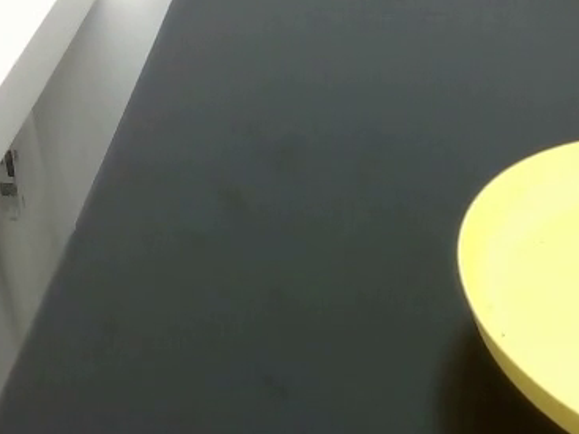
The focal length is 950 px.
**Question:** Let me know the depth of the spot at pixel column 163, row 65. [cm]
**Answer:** Approximately 51.8 cm.

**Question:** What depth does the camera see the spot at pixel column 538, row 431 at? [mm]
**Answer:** Somewhere near 310 mm.

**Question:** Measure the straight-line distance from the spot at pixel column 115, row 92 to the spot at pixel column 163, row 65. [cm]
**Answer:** Best guess: 21.3 cm.

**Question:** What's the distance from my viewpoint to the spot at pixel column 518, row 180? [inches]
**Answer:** Around 14.2 in.

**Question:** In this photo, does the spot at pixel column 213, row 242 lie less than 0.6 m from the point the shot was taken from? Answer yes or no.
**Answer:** Yes.

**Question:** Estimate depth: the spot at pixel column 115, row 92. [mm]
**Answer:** Its depth is about 721 mm.

